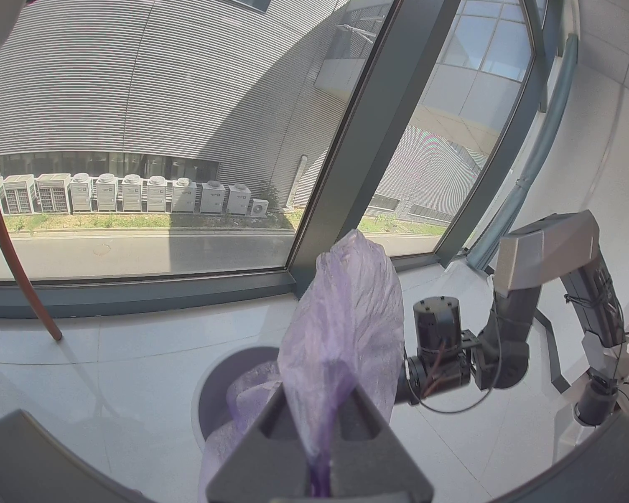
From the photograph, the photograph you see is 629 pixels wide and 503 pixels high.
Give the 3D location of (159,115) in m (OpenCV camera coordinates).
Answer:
(-0.328, -0.286, 0.347)

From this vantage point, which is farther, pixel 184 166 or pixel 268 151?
pixel 268 151

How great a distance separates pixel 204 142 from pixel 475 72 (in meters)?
1.256

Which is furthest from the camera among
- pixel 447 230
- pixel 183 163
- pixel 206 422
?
pixel 447 230

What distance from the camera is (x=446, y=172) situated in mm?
1085

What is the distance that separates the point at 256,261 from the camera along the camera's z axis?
0.750 meters

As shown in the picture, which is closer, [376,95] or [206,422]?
[206,422]

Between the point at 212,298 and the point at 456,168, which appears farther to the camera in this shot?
the point at 456,168

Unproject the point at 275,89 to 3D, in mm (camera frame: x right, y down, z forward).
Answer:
(-93, -385, 438)

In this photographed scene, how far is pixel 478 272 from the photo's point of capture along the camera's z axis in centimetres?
205.8

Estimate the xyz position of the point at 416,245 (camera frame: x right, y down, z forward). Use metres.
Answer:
(0.697, -0.042, 1.412)

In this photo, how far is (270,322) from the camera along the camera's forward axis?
0.672m

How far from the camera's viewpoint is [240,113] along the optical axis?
0.437m

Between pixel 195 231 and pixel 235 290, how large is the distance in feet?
0.717

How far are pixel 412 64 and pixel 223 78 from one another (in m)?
0.438

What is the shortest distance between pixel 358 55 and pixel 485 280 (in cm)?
239.2

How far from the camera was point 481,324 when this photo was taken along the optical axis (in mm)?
1157

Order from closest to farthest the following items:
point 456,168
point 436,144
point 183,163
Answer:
point 183,163 < point 436,144 < point 456,168

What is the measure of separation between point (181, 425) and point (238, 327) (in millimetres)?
310

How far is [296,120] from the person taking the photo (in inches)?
20.33

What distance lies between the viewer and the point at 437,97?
714 mm

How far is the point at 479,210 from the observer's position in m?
1.439

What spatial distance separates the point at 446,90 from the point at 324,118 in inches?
25.94
